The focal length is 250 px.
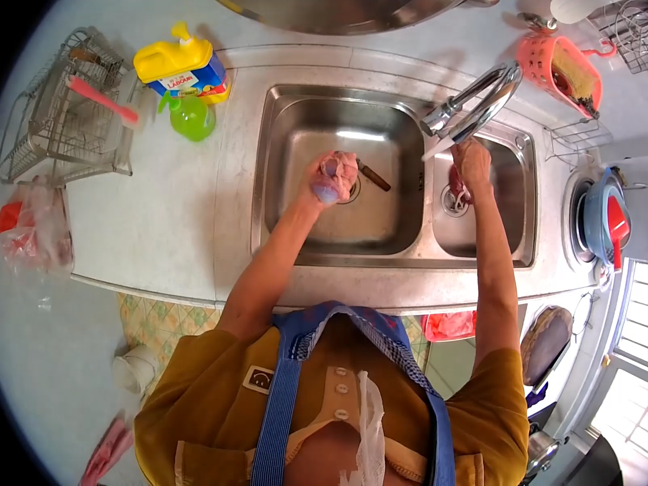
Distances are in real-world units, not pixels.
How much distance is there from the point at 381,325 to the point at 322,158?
289 mm

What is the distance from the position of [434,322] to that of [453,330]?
7.0 cm

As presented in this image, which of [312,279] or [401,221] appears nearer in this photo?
[312,279]

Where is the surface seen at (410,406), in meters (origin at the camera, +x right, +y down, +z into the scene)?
(0.077, 0.155, 0.187)

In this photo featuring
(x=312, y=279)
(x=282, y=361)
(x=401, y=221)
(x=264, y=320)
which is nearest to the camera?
(x=282, y=361)

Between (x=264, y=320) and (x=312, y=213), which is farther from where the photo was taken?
(x=312, y=213)

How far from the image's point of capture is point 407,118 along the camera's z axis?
21.05 inches

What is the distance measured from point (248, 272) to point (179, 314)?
1325 mm

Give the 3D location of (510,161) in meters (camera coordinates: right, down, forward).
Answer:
(0.648, -0.292, 0.662)

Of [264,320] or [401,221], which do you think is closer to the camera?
[264,320]

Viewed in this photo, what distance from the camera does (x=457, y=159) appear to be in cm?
38.7

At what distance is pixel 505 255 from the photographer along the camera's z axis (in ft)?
1.01

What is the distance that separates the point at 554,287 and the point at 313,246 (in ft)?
2.62

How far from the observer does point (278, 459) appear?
129mm

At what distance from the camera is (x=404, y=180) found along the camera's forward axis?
0.66 meters

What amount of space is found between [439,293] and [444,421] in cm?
38.7

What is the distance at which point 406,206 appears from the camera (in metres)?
0.67

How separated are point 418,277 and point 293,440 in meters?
0.44

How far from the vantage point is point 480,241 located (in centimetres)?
33.7

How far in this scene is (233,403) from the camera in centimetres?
17.4

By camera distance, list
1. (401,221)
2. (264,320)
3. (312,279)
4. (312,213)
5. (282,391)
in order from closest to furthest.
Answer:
(282,391)
(264,320)
(312,213)
(312,279)
(401,221)

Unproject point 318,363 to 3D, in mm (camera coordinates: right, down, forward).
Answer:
(-8, 126, 242)

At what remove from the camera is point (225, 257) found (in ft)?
1.64
